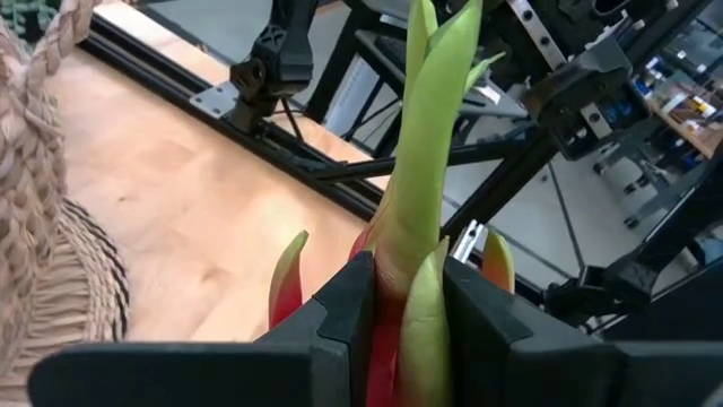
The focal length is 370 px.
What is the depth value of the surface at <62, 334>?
approx. 28.9 cm
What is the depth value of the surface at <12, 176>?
approx. 17.5 cm
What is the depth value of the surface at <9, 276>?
approx. 20.1 cm
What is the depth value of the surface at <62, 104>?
approx. 44.7 cm
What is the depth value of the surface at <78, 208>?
approx. 36.5 cm
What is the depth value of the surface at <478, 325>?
approx. 6.8 cm
